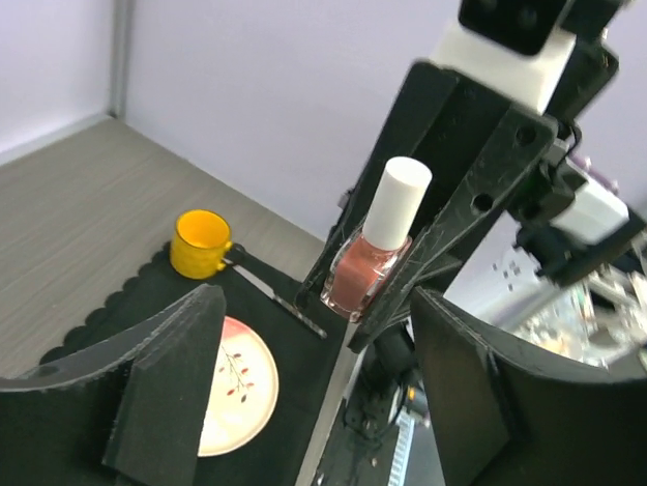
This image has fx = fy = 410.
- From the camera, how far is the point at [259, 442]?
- In this image, the depth of the point at [259, 442] is roughly 544 mm.
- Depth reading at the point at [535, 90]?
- Measured from the camera, the point at [535, 90] is 184 mm away.
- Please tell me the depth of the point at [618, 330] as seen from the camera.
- The point at [618, 330] sits 830 mm from the camera.
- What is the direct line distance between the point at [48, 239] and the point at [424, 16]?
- The distance separating the point at [48, 239] and the point at [424, 16] is roughly 691 mm.
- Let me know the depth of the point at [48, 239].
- From where the picture was taken, the point at [48, 239] is about 639 mm away.
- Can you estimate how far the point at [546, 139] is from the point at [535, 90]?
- The point at [535, 90] and the point at [546, 139] are 34 mm apart.
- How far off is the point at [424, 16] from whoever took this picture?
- Relative to the camera, the point at [424, 16] sits at a depth of 634 mm.
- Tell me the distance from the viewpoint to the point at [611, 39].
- The camera's distance to the point at [611, 39] comes out to 568 mm.
